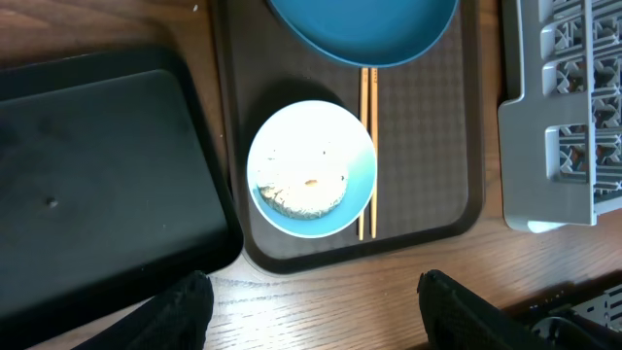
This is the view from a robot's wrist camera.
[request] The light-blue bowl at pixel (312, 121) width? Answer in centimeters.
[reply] 12.0 cm
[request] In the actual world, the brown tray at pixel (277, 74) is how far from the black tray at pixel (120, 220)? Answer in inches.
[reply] 7.7 in
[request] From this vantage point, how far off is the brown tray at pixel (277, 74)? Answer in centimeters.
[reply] 30.9 cm
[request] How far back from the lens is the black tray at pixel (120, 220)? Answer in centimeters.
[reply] 27.2 cm
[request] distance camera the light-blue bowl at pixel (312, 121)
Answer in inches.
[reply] 11.5 in
